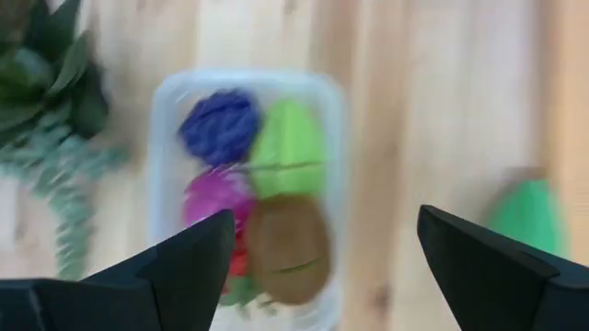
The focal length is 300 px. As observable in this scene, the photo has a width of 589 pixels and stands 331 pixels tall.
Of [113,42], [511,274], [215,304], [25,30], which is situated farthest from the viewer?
[113,42]

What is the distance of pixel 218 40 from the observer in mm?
238

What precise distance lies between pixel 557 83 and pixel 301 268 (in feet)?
0.818

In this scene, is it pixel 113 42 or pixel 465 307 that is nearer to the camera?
pixel 465 307

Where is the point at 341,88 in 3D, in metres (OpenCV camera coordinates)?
(0.036, -0.064, 0.240)

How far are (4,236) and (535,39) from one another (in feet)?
1.506

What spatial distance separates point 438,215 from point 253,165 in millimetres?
136

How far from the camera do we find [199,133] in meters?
0.190

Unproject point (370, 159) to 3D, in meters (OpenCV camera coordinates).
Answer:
(0.059, -0.007, 0.241)

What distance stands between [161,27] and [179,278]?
9.21 inches

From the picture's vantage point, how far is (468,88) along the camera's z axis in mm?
243

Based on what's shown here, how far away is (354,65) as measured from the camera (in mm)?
241

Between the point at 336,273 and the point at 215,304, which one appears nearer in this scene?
the point at 215,304

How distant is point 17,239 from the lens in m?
0.236

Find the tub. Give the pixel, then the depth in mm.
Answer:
(336,119), 192 mm

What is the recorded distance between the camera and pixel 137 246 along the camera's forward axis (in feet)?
0.781

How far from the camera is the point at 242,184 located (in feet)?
0.648

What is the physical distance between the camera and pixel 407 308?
0.243 metres
